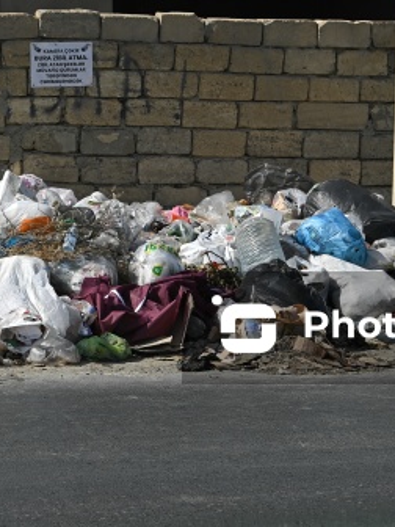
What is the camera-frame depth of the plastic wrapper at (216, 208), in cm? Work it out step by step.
Opposite edges: (194, 208), (234, 208)
Actual span across the view ≈ 32.1 cm
Span in pixels = 234 - 194 = 40 px
Focal length ≈ 1440 px
Distance = focal length * actual span / span in pixels = 1440 * 32.1 / 40 = 1155.6 cm
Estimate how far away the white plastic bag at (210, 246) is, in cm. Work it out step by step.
Opposite edges: (178, 253), (234, 253)
Actual span across the view ≈ 40.1 cm
Span in pixels = 234 - 178 = 56 px
Distance = focal length * actual span / span in pixels = 1440 * 40.1 / 56 = 1031.1 cm
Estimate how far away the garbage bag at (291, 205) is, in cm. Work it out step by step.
Opposite edges: (271, 203), (304, 203)
Actual span across the view ≈ 26.1 cm
Span in pixels = 304 - 271 = 33 px
Distance = focal length * actual span / span in pixels = 1440 * 26.1 / 33 = 1138.9 cm
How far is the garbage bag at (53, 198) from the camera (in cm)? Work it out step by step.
Opposite edges: (35, 195), (76, 201)
Actual span across the view ≈ 32.3 cm
Span in pixels = sqrt((76 - 35)^2 + (201 - 195)^2) = 41 px
Distance = focal length * actual span / span in pixels = 1440 * 32.3 / 41 = 1134.4 cm
